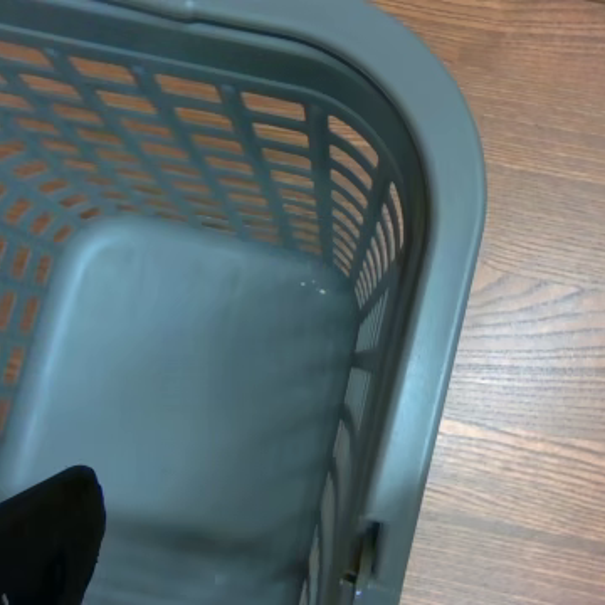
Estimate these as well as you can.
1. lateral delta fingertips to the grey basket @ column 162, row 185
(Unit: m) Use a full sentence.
The TCP must translate sideways to align with the grey basket @ column 162, row 185, by 0.134 m to the left.
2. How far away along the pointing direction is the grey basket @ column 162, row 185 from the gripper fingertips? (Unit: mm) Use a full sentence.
Along the tool axis, the grey basket @ column 162, row 185 sits beyond the tool tip by 262 mm.
